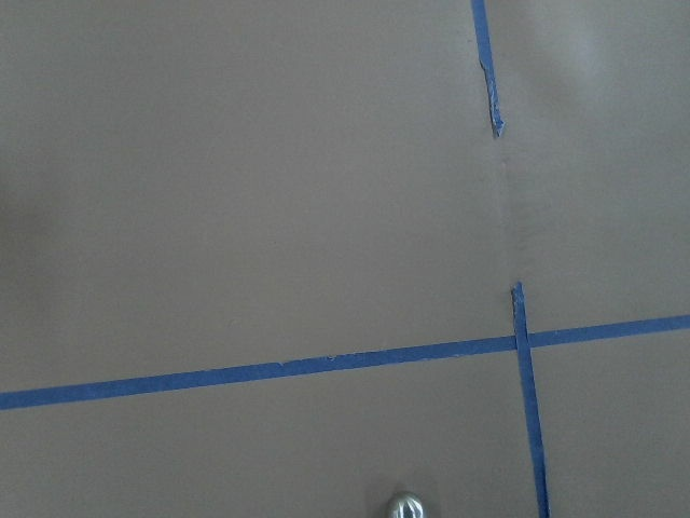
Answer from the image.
### I want to know how far the surface at (x=70, y=490) is from the camera.
Approximately 11.7 inches.

### Depth reading at the surface at (x=18, y=96)?
Approximately 12.5 inches.

### Report the depth value at the surface at (x=143, y=277).
Approximately 12.5 inches.

### Order the surface at (x=527, y=266) and the surface at (x=99, y=476) by distance to the camera: which is closest?
The surface at (x=99, y=476).

### Please tell me the depth of the surface at (x=230, y=426) as seen from the camera.
Approximately 12.4 inches.

### What depth does the camera see the surface at (x=626, y=71) at?
Approximately 15.1 inches.

